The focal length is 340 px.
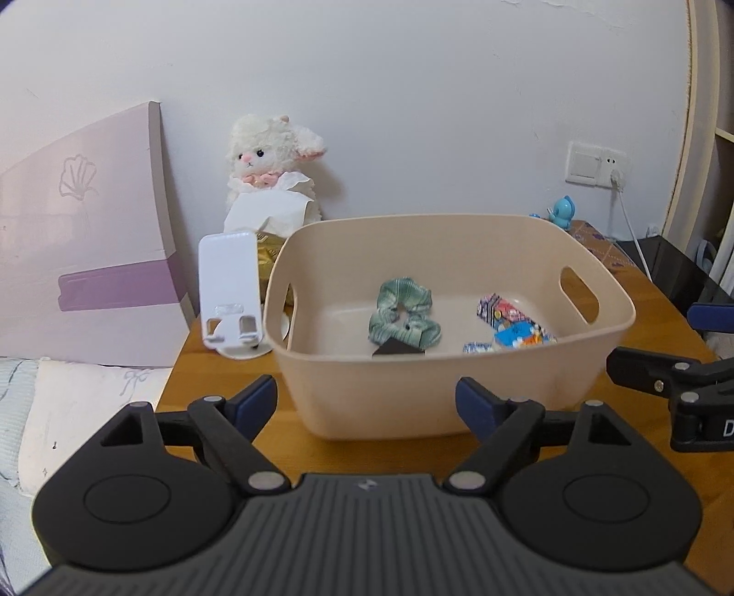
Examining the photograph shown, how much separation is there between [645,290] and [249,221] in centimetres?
63.1

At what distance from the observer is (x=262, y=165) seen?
459 mm

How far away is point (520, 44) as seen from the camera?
0.441m

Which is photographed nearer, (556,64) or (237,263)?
(237,263)

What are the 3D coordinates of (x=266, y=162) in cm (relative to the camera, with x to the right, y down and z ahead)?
(-14.9, -19.9, 46.1)

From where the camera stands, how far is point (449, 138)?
0.555m

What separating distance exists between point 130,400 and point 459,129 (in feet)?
2.808

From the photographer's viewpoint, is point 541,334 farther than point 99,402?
No

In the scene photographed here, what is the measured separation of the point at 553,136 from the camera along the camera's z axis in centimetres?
54.6

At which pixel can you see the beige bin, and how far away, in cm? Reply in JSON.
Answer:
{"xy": [441, 390], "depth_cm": 21.6}

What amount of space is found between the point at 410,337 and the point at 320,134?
1.314 feet

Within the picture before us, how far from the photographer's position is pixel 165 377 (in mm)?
640

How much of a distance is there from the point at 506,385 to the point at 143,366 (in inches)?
30.29

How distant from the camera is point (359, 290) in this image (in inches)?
15.73

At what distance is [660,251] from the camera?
0.670m

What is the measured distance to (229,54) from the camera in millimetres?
435

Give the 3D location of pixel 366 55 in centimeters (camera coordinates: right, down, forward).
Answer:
(-0.3, -40.0, 46.2)

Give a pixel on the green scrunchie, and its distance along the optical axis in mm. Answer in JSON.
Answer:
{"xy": [404, 317], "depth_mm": 371}

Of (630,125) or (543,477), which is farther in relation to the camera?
(630,125)
